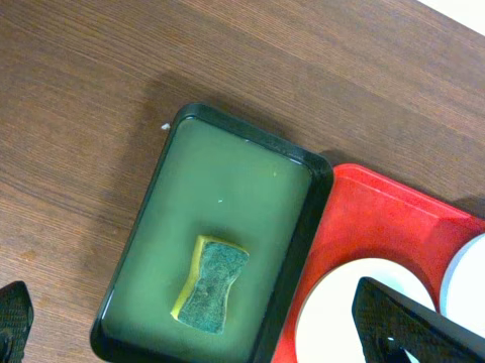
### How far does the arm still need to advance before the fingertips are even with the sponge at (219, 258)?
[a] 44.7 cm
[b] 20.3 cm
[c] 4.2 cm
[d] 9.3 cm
b

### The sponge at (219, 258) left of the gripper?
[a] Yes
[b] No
b

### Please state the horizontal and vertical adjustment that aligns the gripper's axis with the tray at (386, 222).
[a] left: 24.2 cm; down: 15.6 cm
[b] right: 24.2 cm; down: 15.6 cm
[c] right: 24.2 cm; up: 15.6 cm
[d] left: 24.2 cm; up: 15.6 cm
b

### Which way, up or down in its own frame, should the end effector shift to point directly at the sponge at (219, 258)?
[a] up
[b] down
b

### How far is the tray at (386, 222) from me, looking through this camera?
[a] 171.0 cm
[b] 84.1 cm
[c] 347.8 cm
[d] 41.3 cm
d

